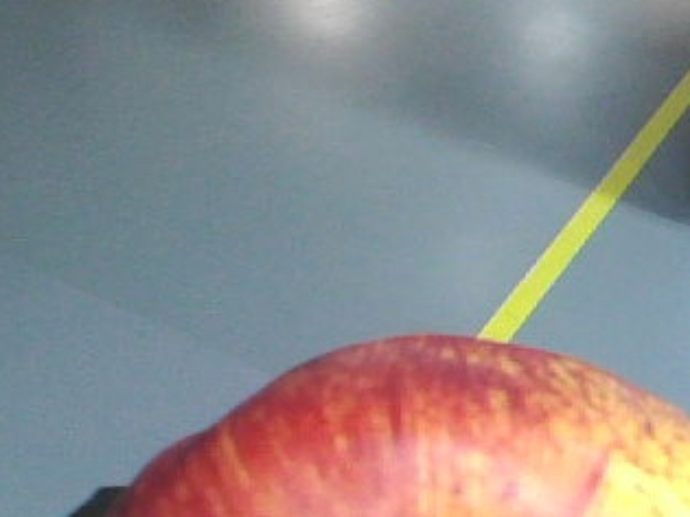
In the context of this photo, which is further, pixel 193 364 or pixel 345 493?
pixel 193 364

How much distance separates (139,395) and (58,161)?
707 mm

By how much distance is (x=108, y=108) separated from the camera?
2448mm

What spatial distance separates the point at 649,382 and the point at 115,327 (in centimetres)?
92.1

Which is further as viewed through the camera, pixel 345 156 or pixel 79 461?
pixel 345 156

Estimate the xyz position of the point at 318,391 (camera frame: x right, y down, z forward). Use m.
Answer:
(-0.002, 0.012, 0.100)

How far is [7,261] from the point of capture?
205.6cm

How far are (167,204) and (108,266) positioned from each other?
20.5cm

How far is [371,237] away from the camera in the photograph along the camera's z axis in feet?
6.88

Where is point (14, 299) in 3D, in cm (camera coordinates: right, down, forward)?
(-58.0, 7.3, 197.7)

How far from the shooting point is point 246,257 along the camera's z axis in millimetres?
2051

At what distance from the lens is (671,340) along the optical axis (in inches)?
73.25

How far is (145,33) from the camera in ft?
8.87

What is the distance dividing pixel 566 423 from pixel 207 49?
2.63 m

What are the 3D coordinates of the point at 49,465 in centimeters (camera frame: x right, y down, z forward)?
(-44.6, 31.5, 168.2)

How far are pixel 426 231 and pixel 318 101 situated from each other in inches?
20.44

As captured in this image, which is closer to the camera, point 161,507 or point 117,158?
point 161,507

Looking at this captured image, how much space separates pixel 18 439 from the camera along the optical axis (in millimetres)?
1722

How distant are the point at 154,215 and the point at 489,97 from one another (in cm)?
82.9

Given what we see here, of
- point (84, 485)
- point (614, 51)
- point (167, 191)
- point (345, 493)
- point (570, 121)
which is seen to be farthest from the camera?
point (614, 51)

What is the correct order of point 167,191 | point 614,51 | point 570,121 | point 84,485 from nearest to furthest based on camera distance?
point 84,485
point 167,191
point 570,121
point 614,51

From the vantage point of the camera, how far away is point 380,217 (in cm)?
214.5

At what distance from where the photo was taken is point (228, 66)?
2.59 m
